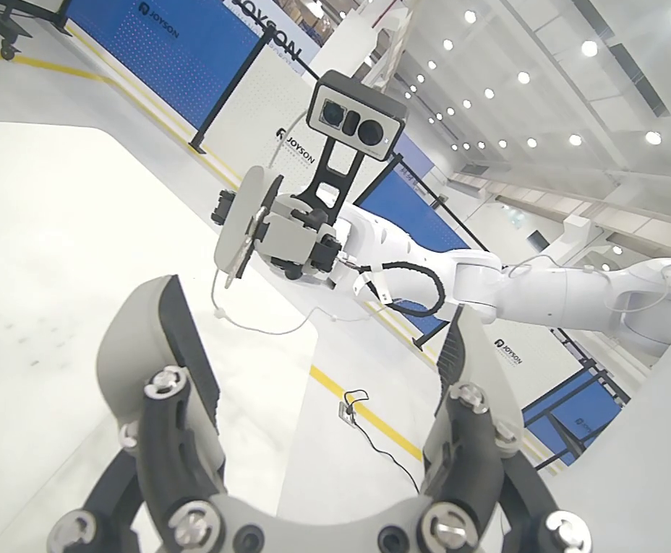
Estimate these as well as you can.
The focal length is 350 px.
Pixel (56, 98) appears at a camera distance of 2.07 meters.
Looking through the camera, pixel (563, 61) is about 4.98 meters away.
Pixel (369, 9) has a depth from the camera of 5.56 meters.
